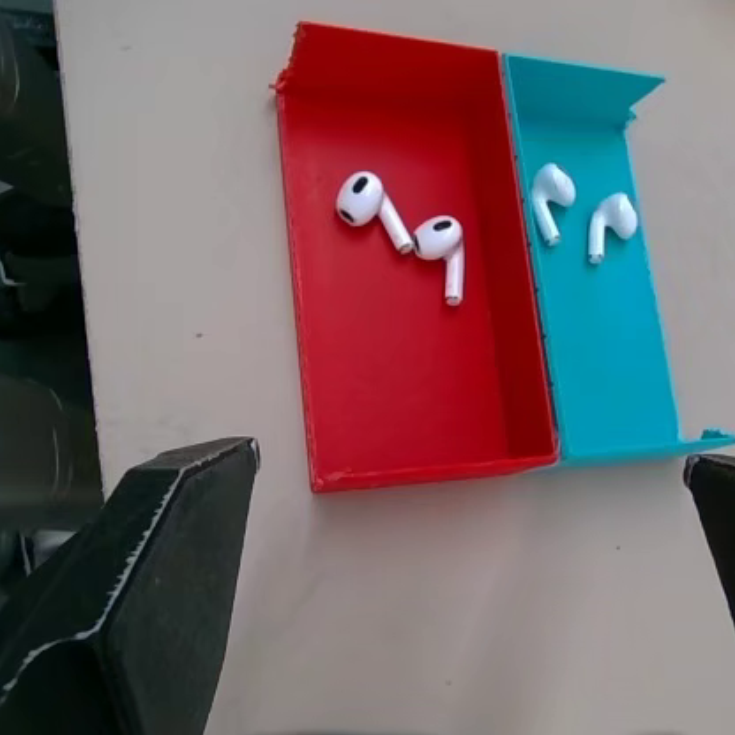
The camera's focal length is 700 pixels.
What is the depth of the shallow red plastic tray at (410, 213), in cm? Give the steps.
Real size ~ 15.0 cm
Edges: (394, 36), (435, 480)
Size in the image = sqrt((435 - 394)**2 + (480 - 36)**2) = 446 px
Depth = focal length * real size / size in the image = 700 * 15.0 / 446 = 23.5 cm
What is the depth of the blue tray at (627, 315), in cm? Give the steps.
Real size ~ 15.2 cm
Edges: (588, 65), (650, 458)
Size in the image = sqrt((650 - 588)**2 + (458 - 65)**2) = 398 px
Depth = focal length * real size / size in the image = 700 * 15.2 / 398 = 26.7 cm
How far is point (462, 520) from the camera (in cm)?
24.3
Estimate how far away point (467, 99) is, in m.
0.27
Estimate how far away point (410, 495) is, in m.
0.24
